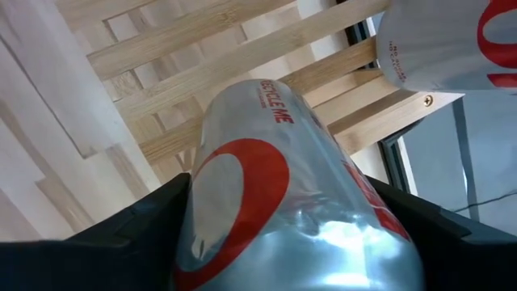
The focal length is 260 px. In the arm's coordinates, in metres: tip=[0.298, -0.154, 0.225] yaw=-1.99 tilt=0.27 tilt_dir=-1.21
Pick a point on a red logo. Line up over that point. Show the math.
Red logo: at (266, 162)
Going straight down, the gripper lands at: (282, 187)
Gap right in the image ≈ -0.014 m
Gap up in the image ≈ 0.018 m
Image right, in the arm's axes = (cos(yaw), sin(yaw)) = (cos(-1.99), sin(-1.99)) = (-0.407, -0.913)
Image up, in the arm's axes = (-sin(yaw), cos(yaw)) = (0.913, -0.407)
Move = gap right × image right + gap up × image up = -0.014 × (-0.407, -0.913) + 0.018 × (0.913, -0.407) = (0.022, 0.005) m
Goal = tip + move = (0.298, -0.154) + (0.022, 0.005) = (0.320, -0.149) m
Distance to move = √(0.022² + 0.005²) = 0.023 m
Lined up to begin with (within 0.02 m)? 0.023 ≥ 0.02, so no
